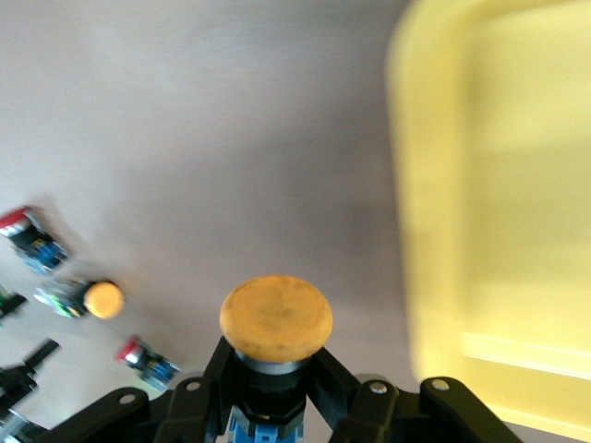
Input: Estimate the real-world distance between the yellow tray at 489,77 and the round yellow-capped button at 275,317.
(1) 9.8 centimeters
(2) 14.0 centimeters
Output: 2
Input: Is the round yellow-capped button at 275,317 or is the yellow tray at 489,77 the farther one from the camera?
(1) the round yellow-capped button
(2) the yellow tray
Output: 2
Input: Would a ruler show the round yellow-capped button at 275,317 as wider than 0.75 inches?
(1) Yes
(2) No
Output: 1
